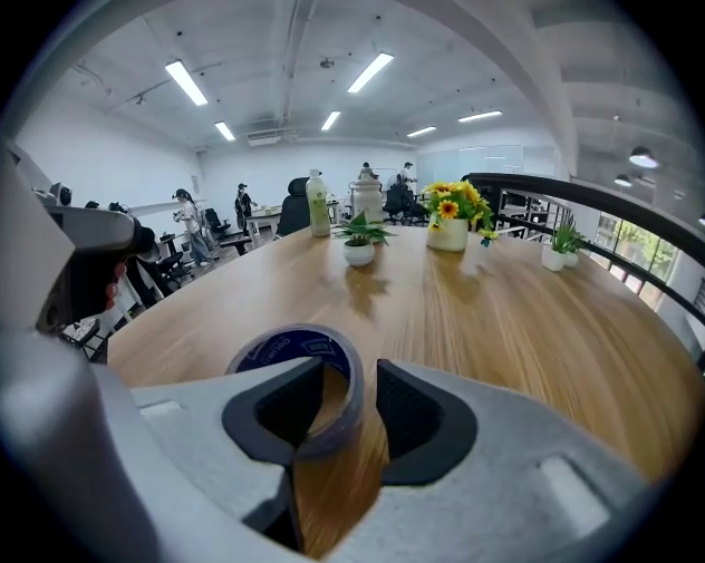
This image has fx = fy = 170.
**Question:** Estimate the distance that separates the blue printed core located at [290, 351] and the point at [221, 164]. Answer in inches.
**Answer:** Around 245.1 in.

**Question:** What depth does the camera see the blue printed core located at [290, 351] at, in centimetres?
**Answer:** Around 13.2 cm.

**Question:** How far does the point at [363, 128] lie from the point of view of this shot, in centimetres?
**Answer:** Around 416.0 cm.

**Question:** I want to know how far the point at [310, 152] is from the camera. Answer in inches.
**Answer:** Around 163.7 in.

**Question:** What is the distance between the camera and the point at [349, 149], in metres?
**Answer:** Around 4.384 m.

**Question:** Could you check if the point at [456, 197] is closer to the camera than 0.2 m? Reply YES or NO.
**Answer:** NO.

